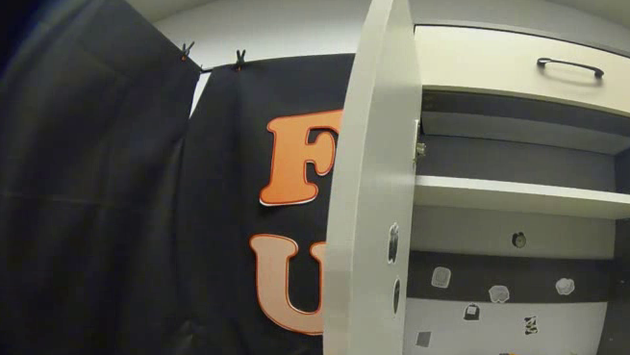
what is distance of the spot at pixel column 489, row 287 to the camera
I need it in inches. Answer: 21.9 in
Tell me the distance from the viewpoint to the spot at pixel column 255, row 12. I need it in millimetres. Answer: 1415 mm
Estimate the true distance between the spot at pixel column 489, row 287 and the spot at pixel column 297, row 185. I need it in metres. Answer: 0.598 m
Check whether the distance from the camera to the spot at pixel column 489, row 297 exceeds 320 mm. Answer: yes
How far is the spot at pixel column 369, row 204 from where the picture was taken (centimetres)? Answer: 17.5 cm
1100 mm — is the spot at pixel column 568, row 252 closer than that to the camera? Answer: yes
